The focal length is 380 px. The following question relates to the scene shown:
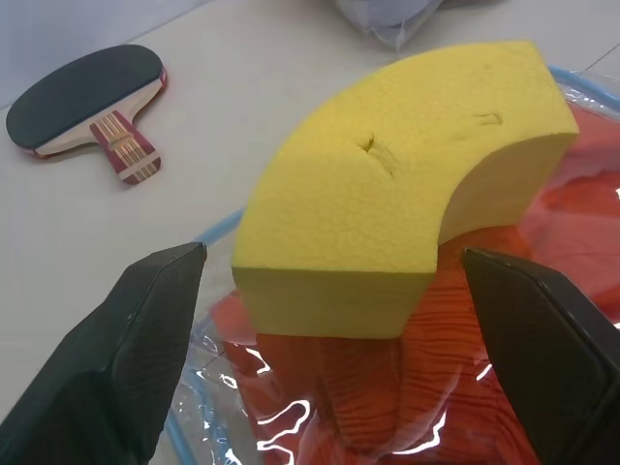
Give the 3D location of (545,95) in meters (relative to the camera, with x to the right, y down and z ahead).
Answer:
(0.066, -0.039, 0.106)

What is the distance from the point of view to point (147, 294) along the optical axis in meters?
0.07

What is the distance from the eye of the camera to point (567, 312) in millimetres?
65

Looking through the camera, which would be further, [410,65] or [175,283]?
[410,65]

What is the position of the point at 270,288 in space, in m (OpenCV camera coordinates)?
(-0.010, 0.014, 0.097)

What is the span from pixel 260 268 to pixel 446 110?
2.63 inches

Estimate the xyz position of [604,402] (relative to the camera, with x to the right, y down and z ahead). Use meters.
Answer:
(0.045, 0.026, 0.058)

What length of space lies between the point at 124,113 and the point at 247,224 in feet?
0.73

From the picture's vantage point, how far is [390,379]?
0.381ft

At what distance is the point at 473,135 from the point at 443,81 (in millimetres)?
23

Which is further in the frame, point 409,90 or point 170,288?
point 409,90

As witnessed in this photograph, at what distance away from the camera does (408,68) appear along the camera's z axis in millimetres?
116

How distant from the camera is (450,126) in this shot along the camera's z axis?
0.334 ft

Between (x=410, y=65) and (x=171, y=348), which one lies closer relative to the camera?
(x=171, y=348)

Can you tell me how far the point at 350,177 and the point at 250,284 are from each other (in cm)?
3.7

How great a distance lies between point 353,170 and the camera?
9.7cm

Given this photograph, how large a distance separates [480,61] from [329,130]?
5.3 centimetres

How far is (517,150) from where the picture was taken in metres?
0.10

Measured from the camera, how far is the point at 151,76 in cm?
28.1

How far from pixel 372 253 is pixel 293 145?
3.9 centimetres

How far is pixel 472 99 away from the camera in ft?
0.35
